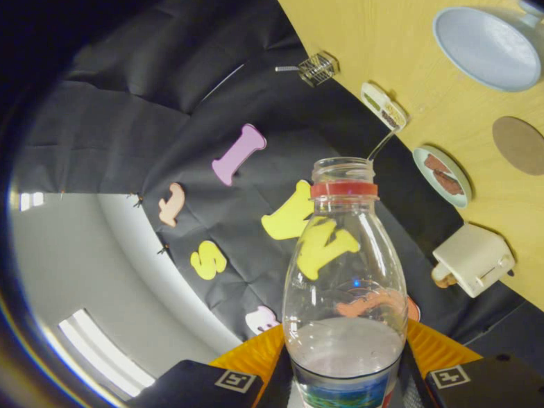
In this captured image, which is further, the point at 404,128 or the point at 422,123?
the point at 404,128

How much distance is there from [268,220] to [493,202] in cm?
74.6

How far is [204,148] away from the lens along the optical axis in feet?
3.273

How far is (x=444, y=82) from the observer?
0.645 feet

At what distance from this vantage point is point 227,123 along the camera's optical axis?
95.2 cm

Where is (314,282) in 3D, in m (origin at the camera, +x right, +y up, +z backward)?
(0.015, -0.035, -0.081)

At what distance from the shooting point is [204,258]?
1028mm

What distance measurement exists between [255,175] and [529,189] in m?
0.850

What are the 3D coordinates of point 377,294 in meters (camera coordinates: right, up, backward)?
(0.038, -0.040, -0.072)

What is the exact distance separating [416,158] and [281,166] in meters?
0.491

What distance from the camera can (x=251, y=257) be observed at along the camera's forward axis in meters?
0.916

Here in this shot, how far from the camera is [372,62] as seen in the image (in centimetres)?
31.3

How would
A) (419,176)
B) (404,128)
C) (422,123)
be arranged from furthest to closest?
(419,176), (404,128), (422,123)

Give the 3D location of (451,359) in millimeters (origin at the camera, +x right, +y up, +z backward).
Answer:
(65, -73, -45)

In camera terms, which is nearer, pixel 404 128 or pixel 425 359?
pixel 425 359

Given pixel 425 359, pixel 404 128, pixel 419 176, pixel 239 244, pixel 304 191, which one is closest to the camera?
pixel 425 359

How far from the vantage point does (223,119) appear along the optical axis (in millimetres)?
961

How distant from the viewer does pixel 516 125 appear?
12.0cm

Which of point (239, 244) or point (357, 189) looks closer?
point (357, 189)

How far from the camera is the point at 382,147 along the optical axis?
693 millimetres

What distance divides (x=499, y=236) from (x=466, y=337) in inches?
25.72

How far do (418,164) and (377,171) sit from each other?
0.671 feet

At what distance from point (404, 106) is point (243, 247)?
0.818 metres
